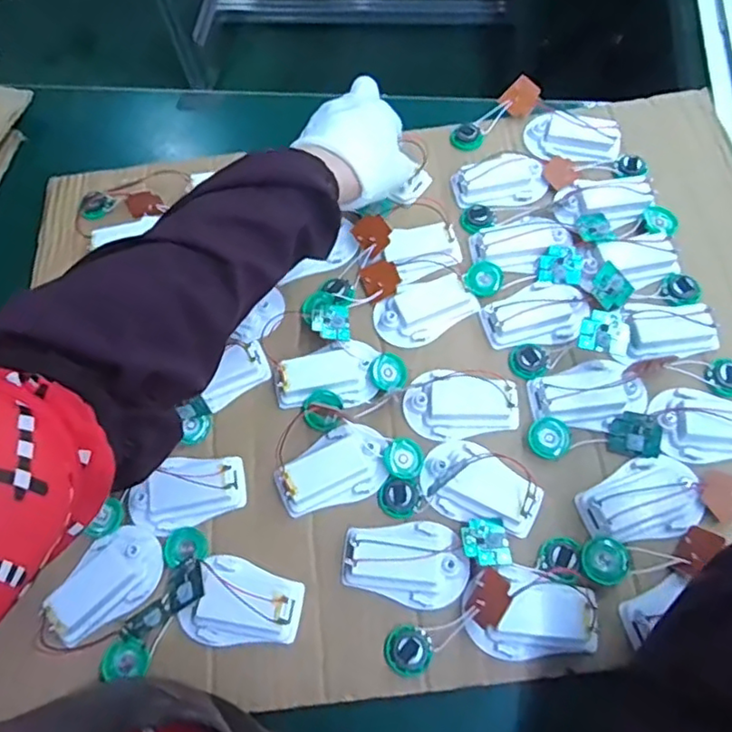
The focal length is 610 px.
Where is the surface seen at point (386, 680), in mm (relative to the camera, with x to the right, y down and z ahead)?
(12, 191, 372)

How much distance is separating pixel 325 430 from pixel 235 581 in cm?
11.7

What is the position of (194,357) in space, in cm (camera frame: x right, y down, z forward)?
(-9.1, -0.5, 32.4)

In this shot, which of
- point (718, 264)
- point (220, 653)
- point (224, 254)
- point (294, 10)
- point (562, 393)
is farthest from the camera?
point (294, 10)

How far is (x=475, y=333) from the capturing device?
468mm

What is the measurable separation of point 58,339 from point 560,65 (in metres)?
1.586

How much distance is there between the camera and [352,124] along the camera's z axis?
448 millimetres

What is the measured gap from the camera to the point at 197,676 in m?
0.375

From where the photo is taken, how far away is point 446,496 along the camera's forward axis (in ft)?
1.352

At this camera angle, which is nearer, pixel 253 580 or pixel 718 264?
pixel 253 580

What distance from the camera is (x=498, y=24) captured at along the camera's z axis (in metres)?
1.540

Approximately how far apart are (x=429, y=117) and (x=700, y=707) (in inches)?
19.40

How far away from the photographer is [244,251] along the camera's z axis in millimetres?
339

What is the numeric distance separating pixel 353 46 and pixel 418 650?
1.727m

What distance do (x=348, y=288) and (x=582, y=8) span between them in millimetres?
1392

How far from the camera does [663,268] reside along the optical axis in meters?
0.473

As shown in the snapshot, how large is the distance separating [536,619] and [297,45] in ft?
5.669

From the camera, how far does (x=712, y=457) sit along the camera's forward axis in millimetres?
413

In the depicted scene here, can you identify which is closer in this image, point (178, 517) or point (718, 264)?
point (178, 517)

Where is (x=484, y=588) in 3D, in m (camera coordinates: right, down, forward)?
(0.071, 0.134, 0.370)

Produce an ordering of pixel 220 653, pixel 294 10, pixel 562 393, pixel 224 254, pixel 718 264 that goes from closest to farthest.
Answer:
pixel 224 254
pixel 220 653
pixel 562 393
pixel 718 264
pixel 294 10

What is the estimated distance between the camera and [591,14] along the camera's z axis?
1.464m

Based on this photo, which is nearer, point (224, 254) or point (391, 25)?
point (224, 254)
